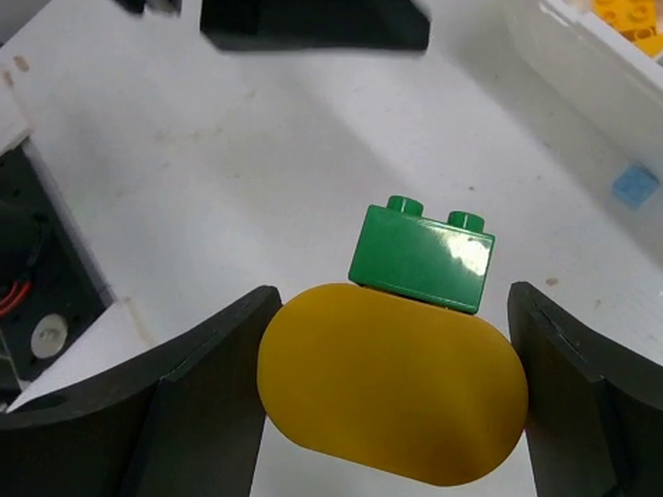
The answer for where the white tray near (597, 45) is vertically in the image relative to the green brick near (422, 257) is up.
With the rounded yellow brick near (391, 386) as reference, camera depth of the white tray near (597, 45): farther.
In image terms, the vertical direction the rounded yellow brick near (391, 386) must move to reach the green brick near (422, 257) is up.
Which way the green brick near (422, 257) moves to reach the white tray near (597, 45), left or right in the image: right.
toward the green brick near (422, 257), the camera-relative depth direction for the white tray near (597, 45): closer
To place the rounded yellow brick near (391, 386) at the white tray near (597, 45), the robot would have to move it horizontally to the right in the image.
